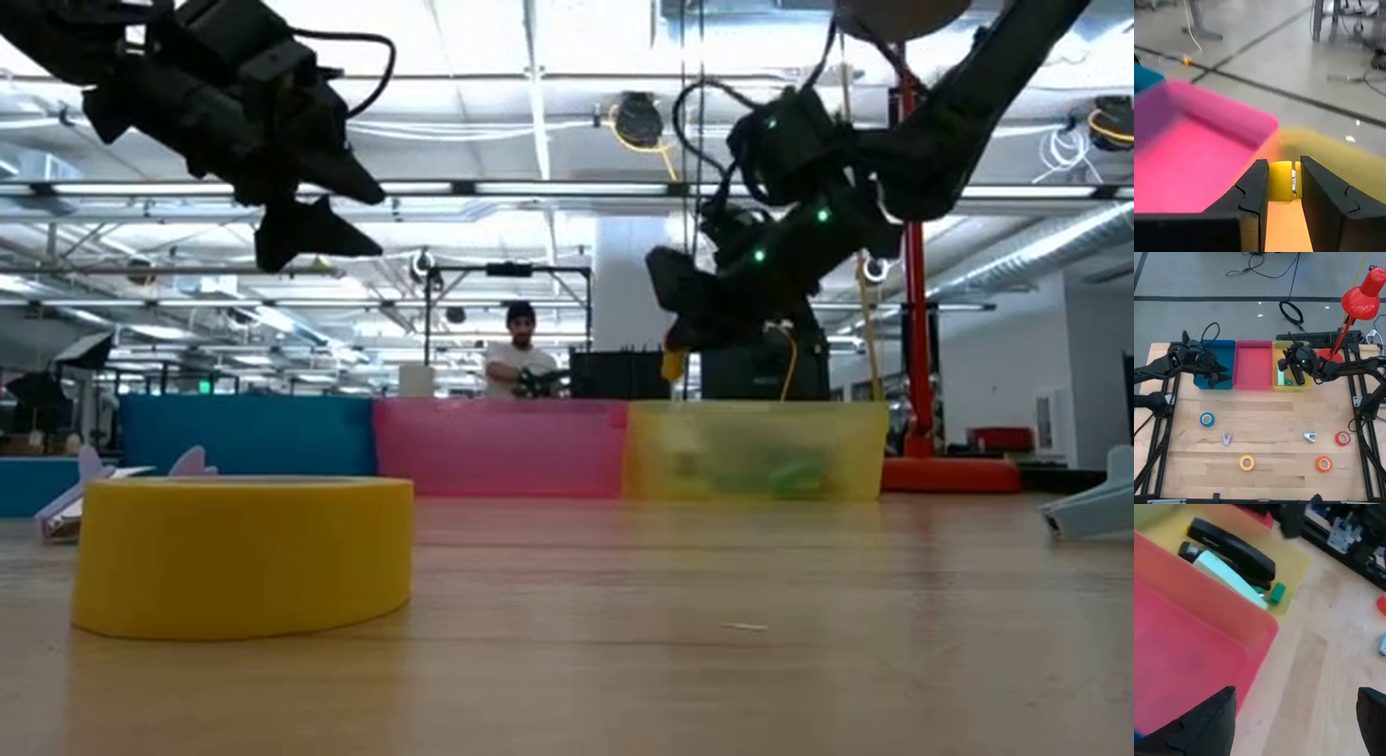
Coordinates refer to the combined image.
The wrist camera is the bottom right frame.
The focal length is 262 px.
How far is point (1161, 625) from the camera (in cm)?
32.2
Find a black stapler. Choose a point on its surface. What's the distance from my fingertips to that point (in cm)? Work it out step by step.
Where the fingertips would meet: pixel (1294, 695), depth ≈ 11.0 cm
Black stapler: pixel (1231, 547), depth ≈ 38.7 cm
Forward = object depth − fingertip depth = 38.7 − 11.0 = 27.7 cm
Right of the fingertips ≈ -6.8 cm
Down from the fingertips ≈ -17.0 cm
Distance = √(forward² + right² + down²) = √(27.7² + (-6.8)² + (-17.0)²) = 33.2 cm
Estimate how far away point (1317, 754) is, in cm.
31.6
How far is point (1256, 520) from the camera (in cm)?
42.9
